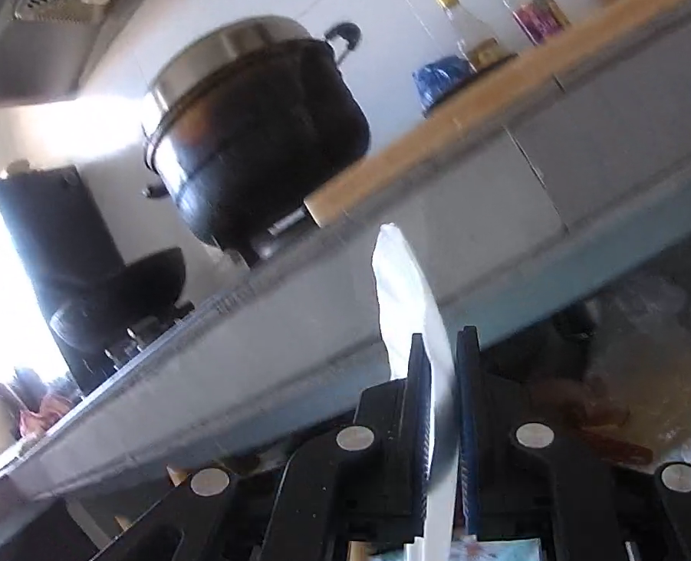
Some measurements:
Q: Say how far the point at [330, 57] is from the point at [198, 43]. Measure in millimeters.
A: A string stretched from the point at [330, 57] to the point at [198, 43] would measure 170mm.
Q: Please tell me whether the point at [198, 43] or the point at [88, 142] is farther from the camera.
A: Comparing the point at [88, 142] and the point at [198, 43], the more distant object is the point at [88, 142].
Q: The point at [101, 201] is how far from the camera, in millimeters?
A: The point at [101, 201] is at a depth of 1207mm.
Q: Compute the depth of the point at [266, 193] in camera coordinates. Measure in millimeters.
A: The scene depth at the point at [266, 193] is 506mm.
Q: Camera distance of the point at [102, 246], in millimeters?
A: From the lens, the point at [102, 246] is about 1185mm away.
